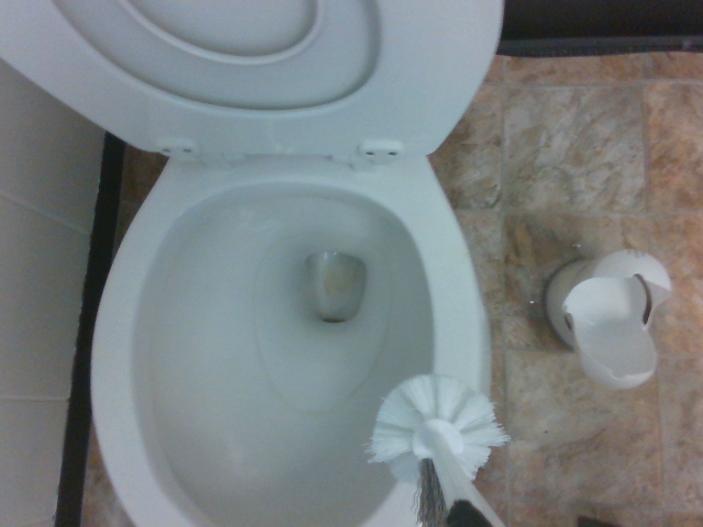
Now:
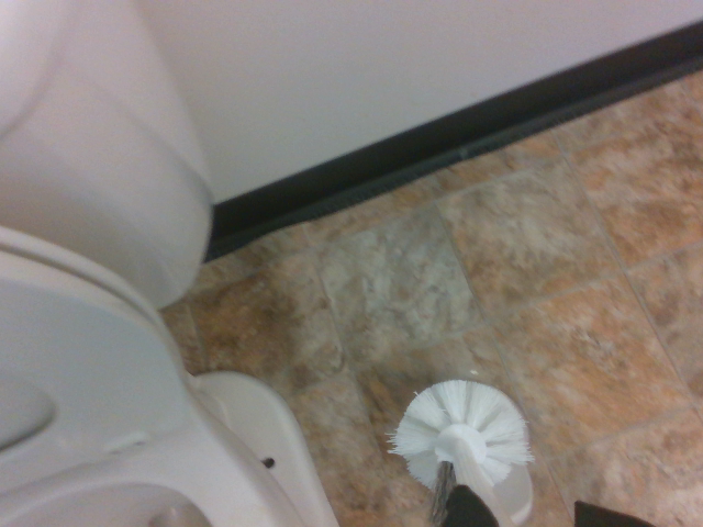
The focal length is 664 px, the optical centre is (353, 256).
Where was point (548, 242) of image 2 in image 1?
out of view
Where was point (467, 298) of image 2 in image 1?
[639, 185]
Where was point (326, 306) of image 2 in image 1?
[499, 145]
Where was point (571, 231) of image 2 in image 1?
out of view
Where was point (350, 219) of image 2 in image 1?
[554, 72]
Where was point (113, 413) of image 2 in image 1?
[407, 106]
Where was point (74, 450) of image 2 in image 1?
[344, 133]
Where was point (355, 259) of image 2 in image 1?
[543, 112]
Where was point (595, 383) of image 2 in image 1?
out of view
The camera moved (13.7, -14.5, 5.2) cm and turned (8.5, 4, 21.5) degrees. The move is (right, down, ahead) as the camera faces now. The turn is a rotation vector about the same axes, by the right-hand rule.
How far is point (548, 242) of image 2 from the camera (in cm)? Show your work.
In image 1: out of view, so can't triangulate
Estimated depth ≈ 93.4 cm
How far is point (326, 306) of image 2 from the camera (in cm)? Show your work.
In image 1: (499, 145)
Lens distortion: small
With the camera's turn undone = (499, 145) rotated by (-8.5, -4, -21.5) degrees = (419, 207)
Parallax in y = 207 - 306 = -99 px
Pixels from centre = 207 - 256 = -49 px
Depth = (focal length × move down - pixels from centre × move ahead) / parallax = (664 × (-14.5) - (-49) × 5.2) / (-99) = (-9628 - (-254.8)) / (-99) = -9373.2 / (-99) = 94.7 cm
